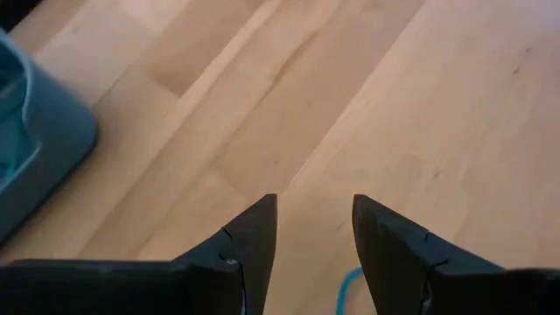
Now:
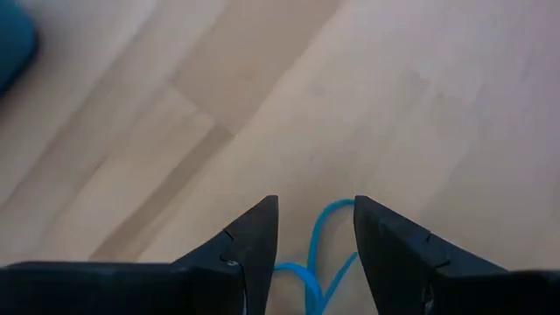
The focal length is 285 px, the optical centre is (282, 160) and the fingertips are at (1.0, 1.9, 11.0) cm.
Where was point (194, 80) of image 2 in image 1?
[231, 164]
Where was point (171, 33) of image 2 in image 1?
[211, 123]
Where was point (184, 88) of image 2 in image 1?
[223, 171]
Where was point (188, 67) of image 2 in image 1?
[226, 153]
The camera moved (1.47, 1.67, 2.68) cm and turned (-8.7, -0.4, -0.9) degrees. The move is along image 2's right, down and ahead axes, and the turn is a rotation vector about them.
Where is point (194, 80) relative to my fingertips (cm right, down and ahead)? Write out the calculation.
Match in image 1: (231, 164)
Lens distortion: small
Corrected for the turn = (231, 164) rotated by (8.7, 0.4, 0.9) degrees = (233, 120)
Shift in y = 120 - 80 = 40 px
Pixels from centre = 120 - 160 = -40 px
Depth = (focal length * move down - pixels from centre * move ahead) / shift = (285 * 1.67 - (-40) * 2.68) / 40 = (475.95 - (-107.2)) / 40 = 583.15 / 40 = 14.6 cm
Right of the camera = (x - centre x) * depth / focal length = (194 - 282) * 14.6 / 285 = -4.5 cm
Down from the camera = (y - centre y) * depth / focal length = (80 - 160) * 14.6 / 285 = -4.1 cm
Offset = (right, down, depth) - fingertips = (-4.5, -4.1, 14.6) - (1.0, 1.9, 11.0) = (-5.5, -6.0, 3.6) cm
Is that point where the fingertips would close? no
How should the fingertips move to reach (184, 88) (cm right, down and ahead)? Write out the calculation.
Match in image 1: (223, 171)
Lens distortion: small
Corrected for the turn = (223, 171) rotated by (8.7, 0.4, 0.9) degrees = (225, 127)
Shift in x = 225 - 184 = 41 px
Pixels from centre = 225 - 282 = -57 px
Depth = (focal length * move right - pixels from centre * move ahead) / shift = (285 * 1.47 - (-57) * 2.68) / 41 = (418.95 - (-152.76)) / 41 = 571.71 / 41 = 13.9 cm
Right of the camera = (x - centre x) * depth / focal length = (184 - 282) * 13.9 / 285 = -4.8 cm
Down from the camera = (y - centre y) * depth / focal length = (88 - 160) * 13.9 / 285 = -3.5 cm
Offset = (right, down, depth) - fingertips = (-4.8, -3.5, 13.9) - (1.0, 1.9, 11.0) = (-5.8, -5.4, 2.9) cm
Is that point where the fingertips would close? no
